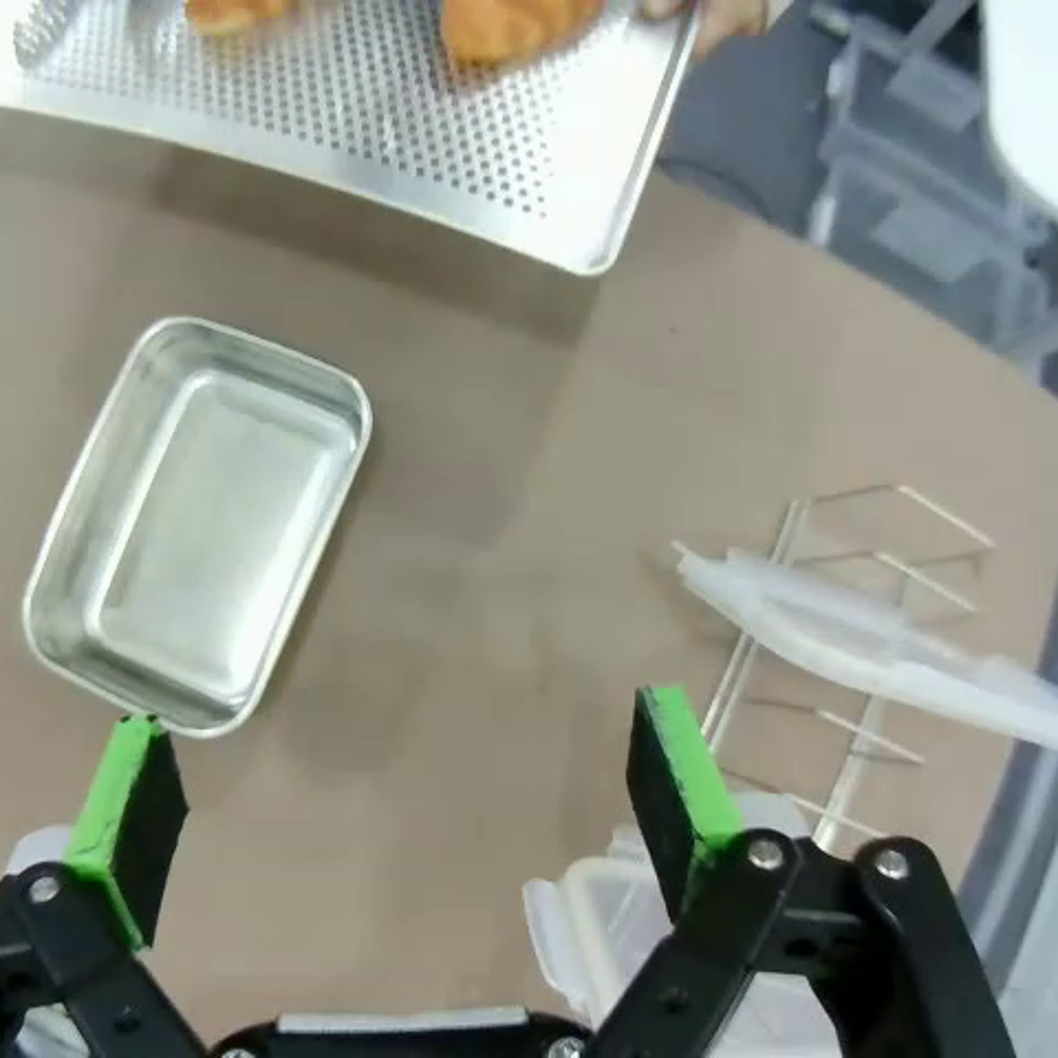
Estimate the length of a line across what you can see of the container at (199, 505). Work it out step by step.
Physical size ≈ 19.5 cm
Edges: (117, 701), (269, 342)
Apparent size = √((269 − 117)² + (701 − 342)²) = 390 px
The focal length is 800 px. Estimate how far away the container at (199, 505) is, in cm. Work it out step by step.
Distance = focal length × physical size ÷ apparent size = 800 × 19.5 ÷ 390 = 40.0 cm
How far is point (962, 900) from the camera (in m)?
1.24
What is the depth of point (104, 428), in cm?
37.0
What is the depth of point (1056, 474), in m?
0.41
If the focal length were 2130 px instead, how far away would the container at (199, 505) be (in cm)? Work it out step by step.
Distance = focal length × physical size ÷ apparent size = 2130 × 19.5 ÷ 390 = 106.5 cm
